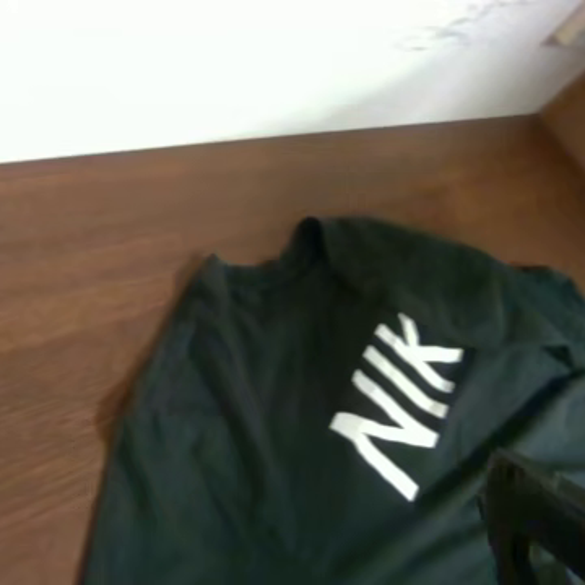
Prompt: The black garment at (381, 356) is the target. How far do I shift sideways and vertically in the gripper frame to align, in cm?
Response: 12.8 centimeters to the right, 17.2 centimeters down

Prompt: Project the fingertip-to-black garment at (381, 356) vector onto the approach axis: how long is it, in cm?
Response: 30.6 centimeters

